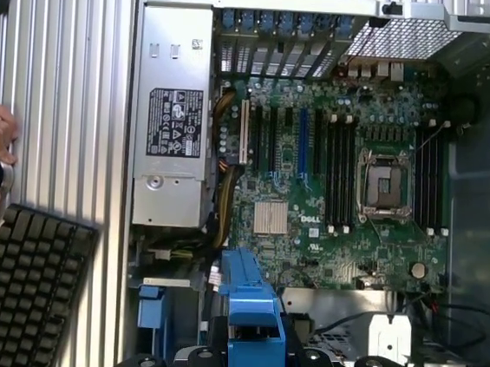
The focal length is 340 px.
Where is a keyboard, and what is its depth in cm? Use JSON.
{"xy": [17, 305], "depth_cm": 44.3}
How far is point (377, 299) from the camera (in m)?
0.47
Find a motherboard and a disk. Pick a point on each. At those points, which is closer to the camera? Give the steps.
Motherboard: at (337, 183), depth ~ 46.8 cm
Disk: at (251, 309), depth ~ 11.3 cm
Depths: 11.3 < 46.8
Closer: disk
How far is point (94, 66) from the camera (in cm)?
48.9
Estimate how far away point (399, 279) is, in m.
0.47
